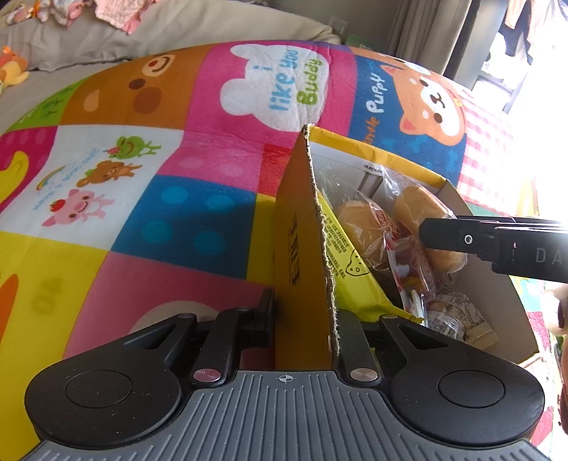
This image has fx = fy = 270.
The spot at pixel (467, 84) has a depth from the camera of 581 mm.
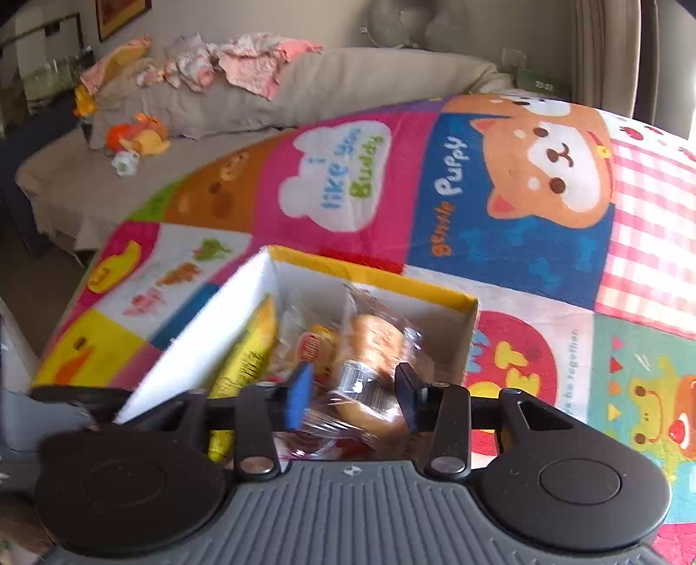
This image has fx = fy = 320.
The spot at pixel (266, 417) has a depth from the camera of 74 mm.
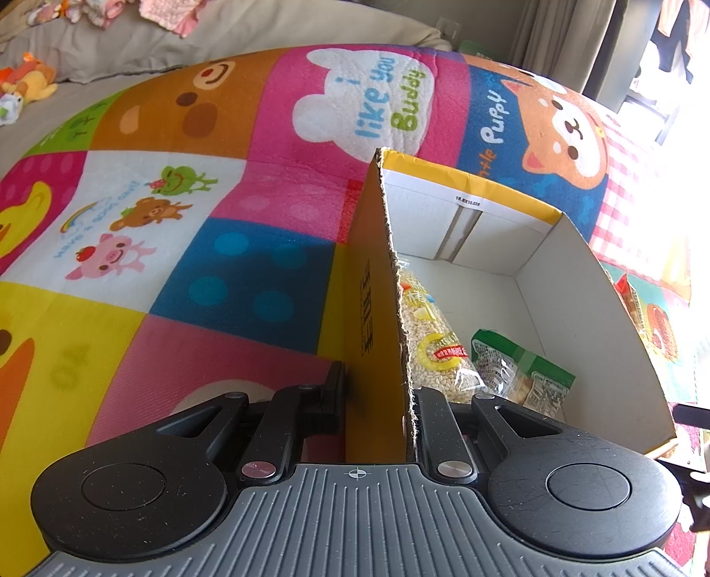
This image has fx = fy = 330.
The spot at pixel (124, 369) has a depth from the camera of 133 mm.
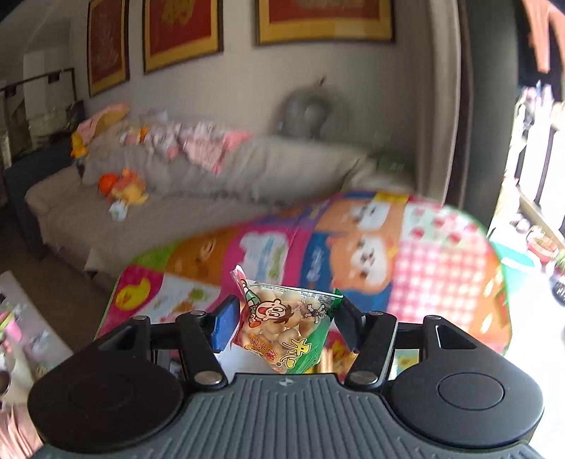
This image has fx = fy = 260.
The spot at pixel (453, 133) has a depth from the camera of 611 mm.
